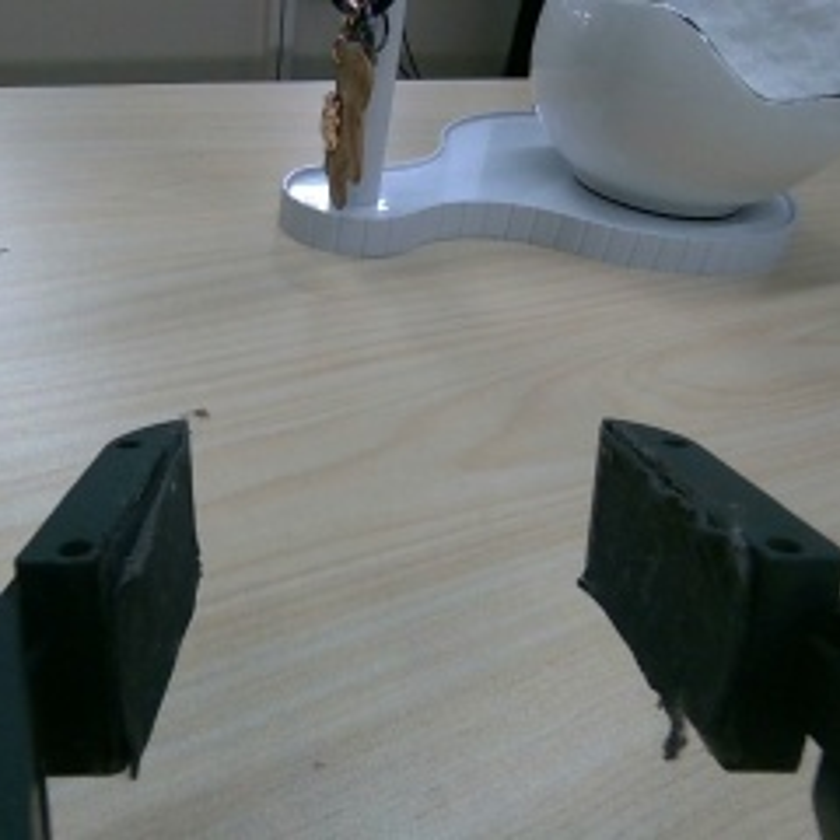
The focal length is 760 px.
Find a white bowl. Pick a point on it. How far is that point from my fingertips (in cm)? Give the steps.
Where the fingertips would meet: at (404, 463), depth ≈ 11.2 cm
White bowl: at (673, 141), depth ≈ 28.0 cm
Forward = object depth - fingertip depth = 28.0 - 11.2 = 16.8 cm
Right of the fingertips ≈ 11.6 cm
Down from the fingertips ≈ -10.9 cm
Distance = √(forward² + right² + down²) = √(16.8² + 11.6² + (-10.9)²) = 23.1 cm
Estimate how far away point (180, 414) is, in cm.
19.7
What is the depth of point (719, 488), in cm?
8.0
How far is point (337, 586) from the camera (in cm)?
15.7
